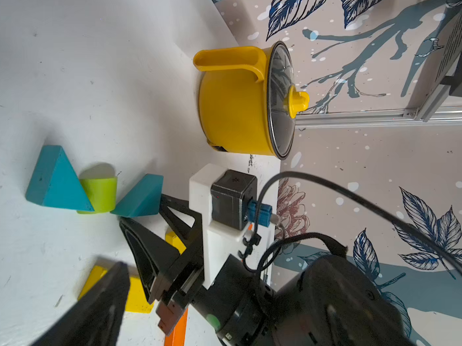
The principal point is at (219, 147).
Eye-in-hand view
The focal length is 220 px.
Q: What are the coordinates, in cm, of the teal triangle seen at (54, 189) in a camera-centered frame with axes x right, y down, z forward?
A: (-11.9, 3.0, 15.9)
